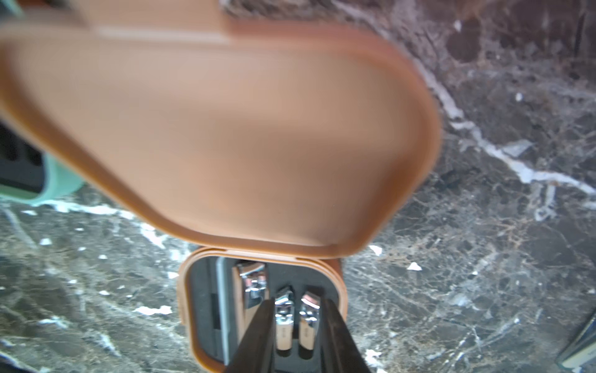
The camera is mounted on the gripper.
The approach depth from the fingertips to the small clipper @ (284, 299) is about 29 mm.
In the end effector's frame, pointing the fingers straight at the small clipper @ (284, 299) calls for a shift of 8 mm to the left and 30 mm down.
